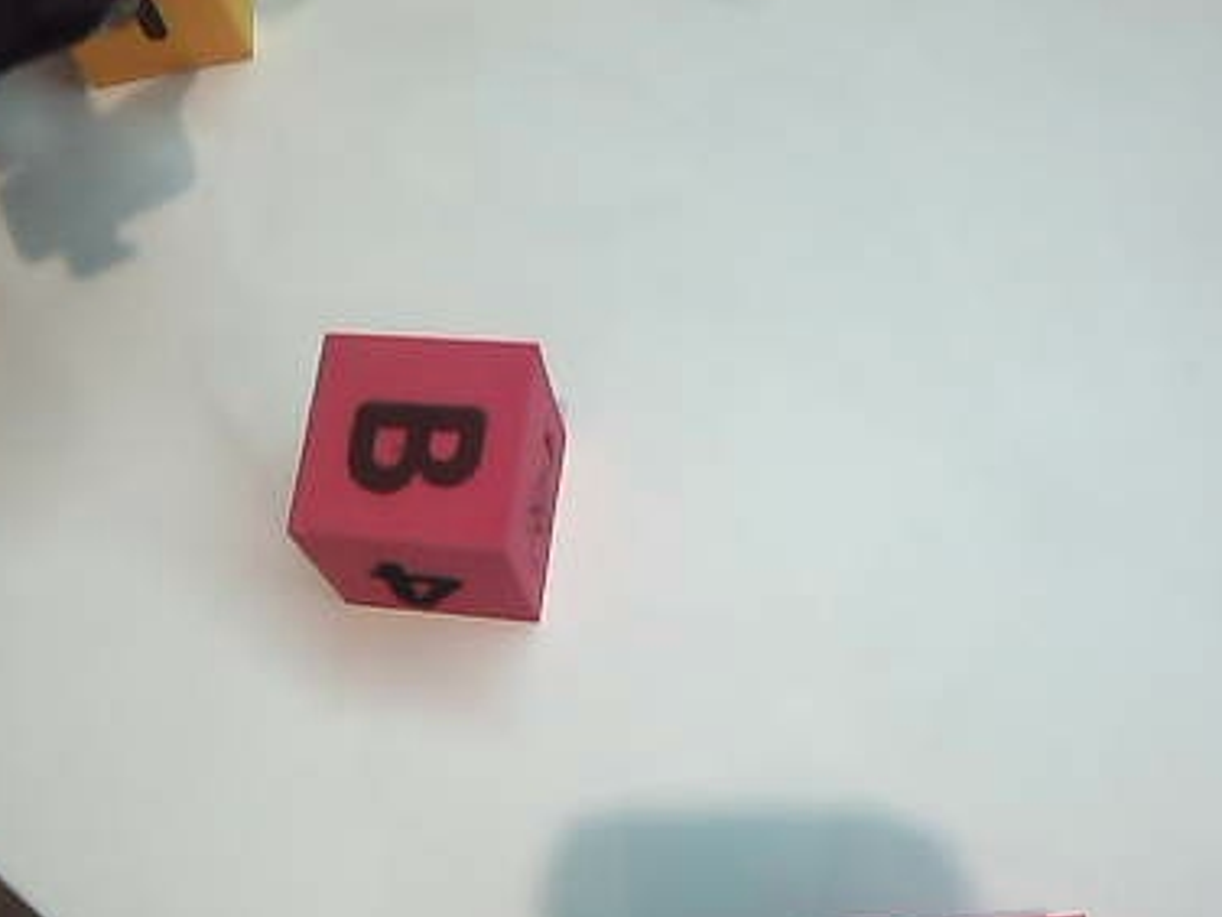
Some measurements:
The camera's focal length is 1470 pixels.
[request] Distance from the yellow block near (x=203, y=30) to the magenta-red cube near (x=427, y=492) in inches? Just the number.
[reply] 7.1
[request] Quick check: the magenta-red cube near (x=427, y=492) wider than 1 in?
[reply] Yes
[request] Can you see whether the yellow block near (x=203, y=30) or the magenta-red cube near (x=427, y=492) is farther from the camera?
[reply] yellow block
